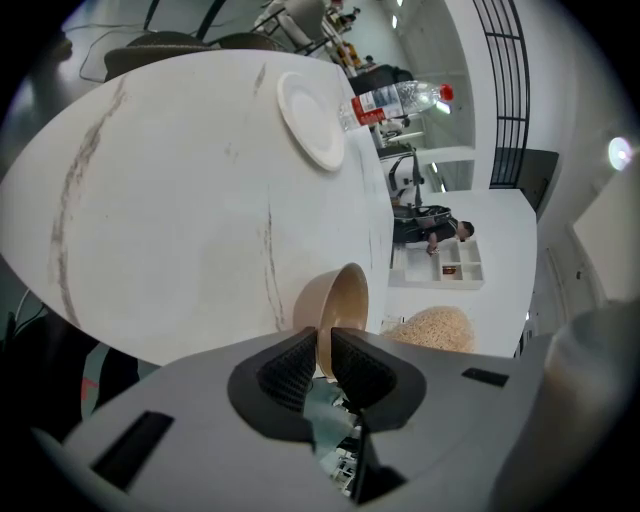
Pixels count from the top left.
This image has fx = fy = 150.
How far is the tan bowl seen at (341, 300) from me, looking through this camera, in mm? Format: JSON
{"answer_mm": 177}
the spot at pixel (213, 220) vs the spot at pixel (452, 172), which is further away
Format: JSON
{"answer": "spot at pixel (452, 172)"}
quick q: the spot at pixel (271, 155) under 70 millimetres from the cam? Format: JSON
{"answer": false}
Tell me how far into the scene the spot at pixel (393, 277) sits, measured from the camera. Use mm. Format: JSON
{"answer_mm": 2049}
Can you measure the tan bowl seen at (341, 300) to the spot at pixel (233, 219), in mm? Format: JSON
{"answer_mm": 143}
How much is the distance from the spot at pixel (271, 155) to the spot at pixel (209, 276), in mm? Format: JSON
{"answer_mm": 117}
what depth is the spot at pixel (209, 276) at
Use mm. Format: JSON
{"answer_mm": 83}
what is distance of the spot at pixel (233, 219) to the camera
Use mm. Format: JSON
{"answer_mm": 98}
